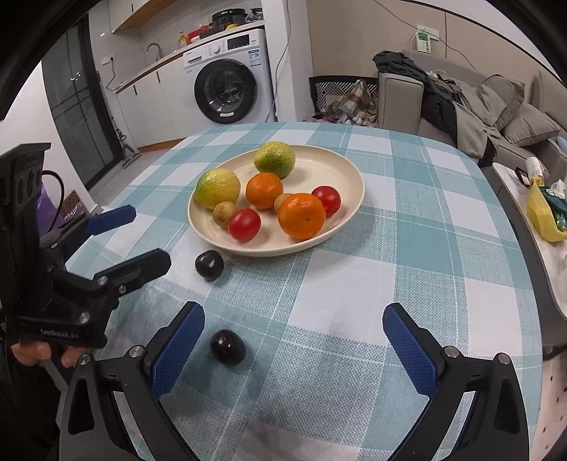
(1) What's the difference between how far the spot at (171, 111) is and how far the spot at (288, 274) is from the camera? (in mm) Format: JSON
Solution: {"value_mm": 1146}
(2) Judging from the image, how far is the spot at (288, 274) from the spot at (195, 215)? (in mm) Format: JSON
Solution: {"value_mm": 123}
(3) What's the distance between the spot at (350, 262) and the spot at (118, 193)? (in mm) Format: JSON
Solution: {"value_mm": 1942}
